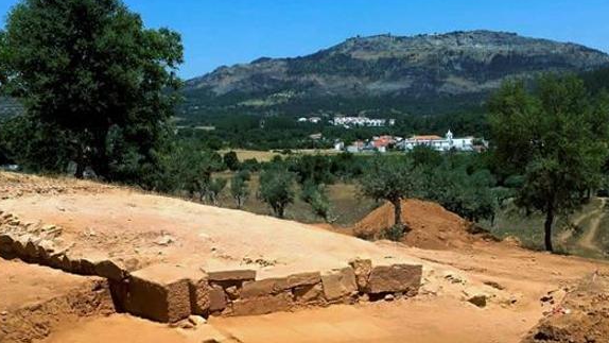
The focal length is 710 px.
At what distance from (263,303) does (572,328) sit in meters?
4.13

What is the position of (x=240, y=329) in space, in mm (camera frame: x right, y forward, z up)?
(-862, 9384, -2123)

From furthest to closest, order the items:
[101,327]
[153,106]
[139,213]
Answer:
[153,106] > [139,213] > [101,327]

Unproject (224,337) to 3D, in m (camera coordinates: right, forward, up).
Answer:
(-1.03, 9.00, -2.13)

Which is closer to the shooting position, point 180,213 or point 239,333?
point 239,333

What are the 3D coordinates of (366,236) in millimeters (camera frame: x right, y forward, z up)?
(1989, 22652, -2083)

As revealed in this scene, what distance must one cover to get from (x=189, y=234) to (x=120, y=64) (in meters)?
9.74

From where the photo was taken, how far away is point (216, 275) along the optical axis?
31.9 ft

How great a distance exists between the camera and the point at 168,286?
29.7ft

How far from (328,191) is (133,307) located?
52.7m

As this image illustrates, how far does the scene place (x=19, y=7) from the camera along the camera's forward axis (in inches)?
804

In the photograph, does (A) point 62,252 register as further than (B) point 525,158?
No

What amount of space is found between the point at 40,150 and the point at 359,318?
15.5m

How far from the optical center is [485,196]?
4189 centimetres

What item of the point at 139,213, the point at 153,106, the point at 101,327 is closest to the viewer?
the point at 101,327

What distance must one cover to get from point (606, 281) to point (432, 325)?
3.53 metres

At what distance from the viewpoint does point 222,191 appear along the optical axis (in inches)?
2315

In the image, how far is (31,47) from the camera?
63.3ft

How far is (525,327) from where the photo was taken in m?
10.7

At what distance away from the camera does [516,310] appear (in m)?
11.9

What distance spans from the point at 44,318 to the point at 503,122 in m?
18.4

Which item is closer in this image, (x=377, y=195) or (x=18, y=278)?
(x=18, y=278)

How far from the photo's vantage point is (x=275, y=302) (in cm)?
1019
